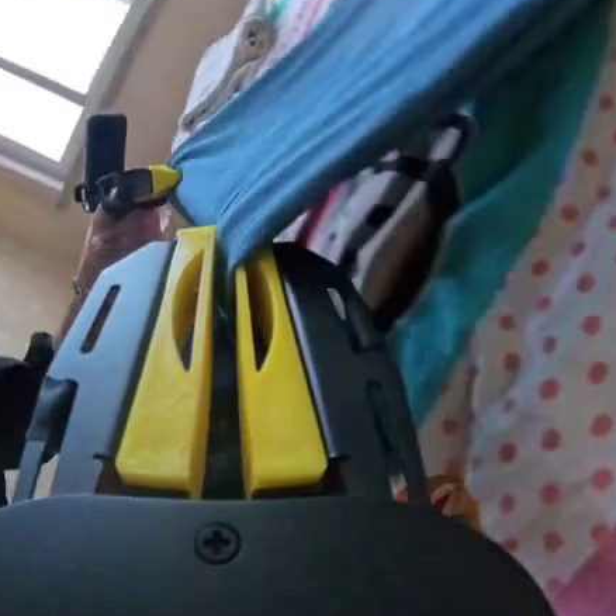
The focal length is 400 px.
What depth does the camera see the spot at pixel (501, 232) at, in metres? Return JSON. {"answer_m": 0.223}
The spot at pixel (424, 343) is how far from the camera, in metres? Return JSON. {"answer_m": 0.247}
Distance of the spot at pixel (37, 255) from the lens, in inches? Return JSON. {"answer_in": 60.4}
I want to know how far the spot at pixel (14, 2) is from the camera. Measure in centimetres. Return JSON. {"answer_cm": 112.7}
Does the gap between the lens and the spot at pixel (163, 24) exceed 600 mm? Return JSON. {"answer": true}
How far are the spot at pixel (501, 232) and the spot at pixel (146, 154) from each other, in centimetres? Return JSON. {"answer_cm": 177.9}
